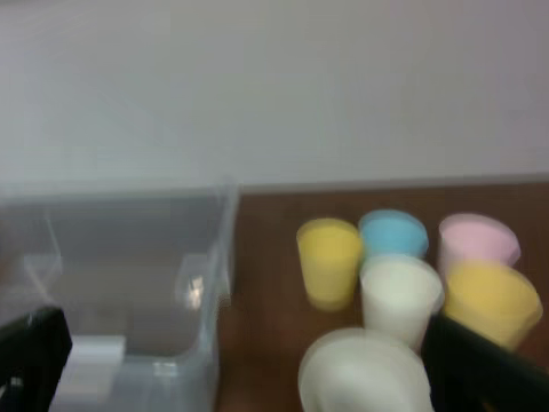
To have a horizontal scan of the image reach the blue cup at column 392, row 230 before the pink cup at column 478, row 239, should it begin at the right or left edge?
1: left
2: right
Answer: 1
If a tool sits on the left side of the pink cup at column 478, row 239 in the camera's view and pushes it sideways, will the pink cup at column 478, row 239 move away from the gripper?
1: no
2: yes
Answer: 2
